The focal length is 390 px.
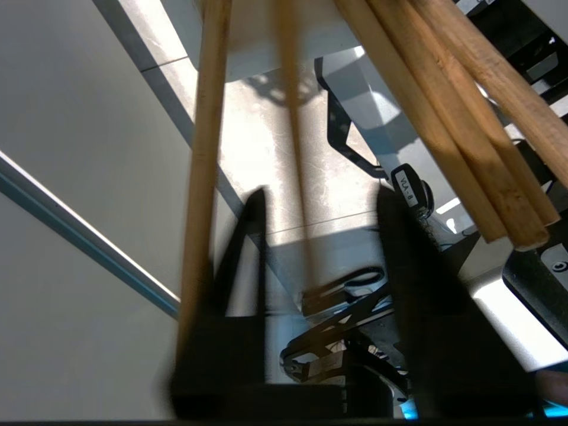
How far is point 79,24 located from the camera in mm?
516

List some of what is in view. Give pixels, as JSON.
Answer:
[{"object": "blurred wooden chopstick", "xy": [291, 118]}]

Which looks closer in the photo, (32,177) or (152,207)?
(32,177)

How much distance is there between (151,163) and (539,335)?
1.789 ft

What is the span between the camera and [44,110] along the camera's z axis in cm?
41.8

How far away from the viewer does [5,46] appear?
39.3 centimetres

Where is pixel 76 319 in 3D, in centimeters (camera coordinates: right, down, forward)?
(-21.3, 10.8, 38.8)

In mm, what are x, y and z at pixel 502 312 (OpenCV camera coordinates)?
(182, 83, 315)

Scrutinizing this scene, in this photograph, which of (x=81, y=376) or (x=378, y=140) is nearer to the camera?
(x=81, y=376)

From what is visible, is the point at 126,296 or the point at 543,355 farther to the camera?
the point at 126,296

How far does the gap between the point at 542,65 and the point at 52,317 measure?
737 mm

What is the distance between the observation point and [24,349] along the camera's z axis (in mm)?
328

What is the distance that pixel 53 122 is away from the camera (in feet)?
1.393

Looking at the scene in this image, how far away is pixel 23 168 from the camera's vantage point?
0.373m

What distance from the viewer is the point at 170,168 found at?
66.2cm

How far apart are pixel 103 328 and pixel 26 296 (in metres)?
0.100

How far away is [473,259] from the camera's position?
32.2 cm

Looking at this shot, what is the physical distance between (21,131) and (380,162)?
510 millimetres
